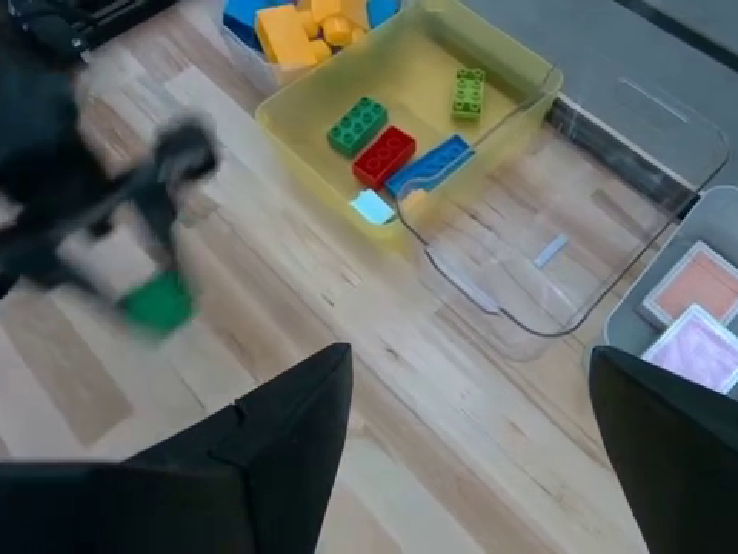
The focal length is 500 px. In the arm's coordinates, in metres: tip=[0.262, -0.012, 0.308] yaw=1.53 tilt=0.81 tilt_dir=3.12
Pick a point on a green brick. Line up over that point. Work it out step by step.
Green brick: at (159, 302)
Spot straight below the gripper: (445, 478)
Offset right in the image ~ -0.179 m
Offset up in the image ~ 0.090 m
Image right, in the arm's axes = (cos(yaw), sin(yaw)) = (cos(1.53), sin(1.53)) = (0.041, 0.999)
Image up, in the arm's axes = (-sin(yaw), cos(yaw)) = (-0.999, 0.041)
Move = offset right * image right + offset up * image up = -0.179 * (0.041, 0.999) + 0.090 * (-0.999, 0.041) = (-0.097, -0.175) m
Target = tip + move = (0.262, -0.012) + (-0.097, -0.175) = (0.165, -0.187) m
Distance to move = sqrt((-0.097)**2 + (-0.175)**2) = 0.200 m
Lined up already (within 0.02 m)? 0.200 >= 0.02, so no
